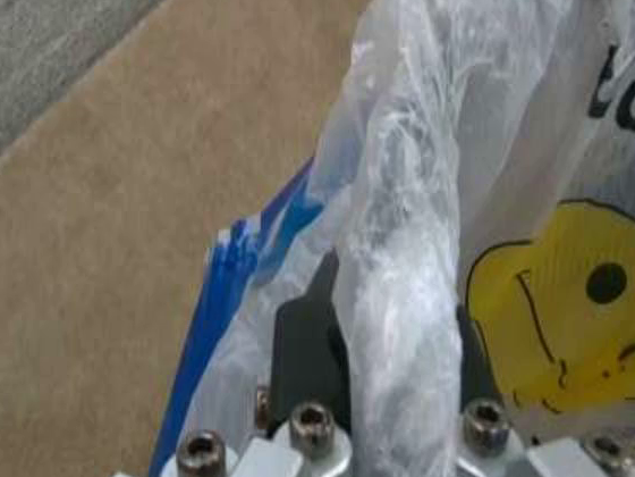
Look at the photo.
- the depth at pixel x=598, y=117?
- Roughly 17.9cm
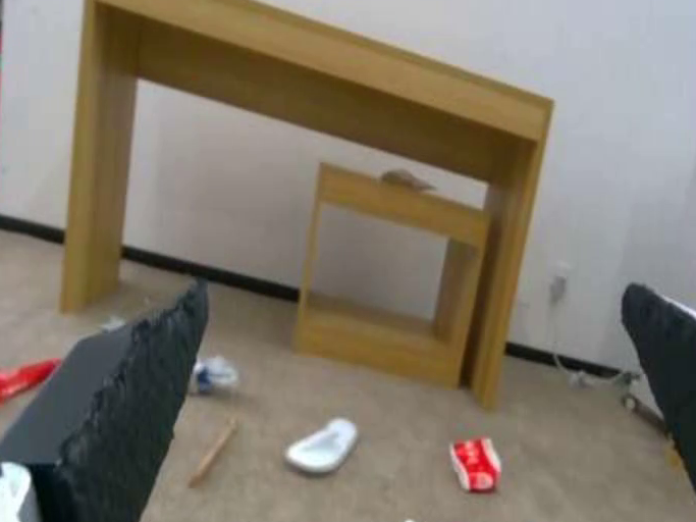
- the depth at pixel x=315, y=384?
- Roughly 146.0cm
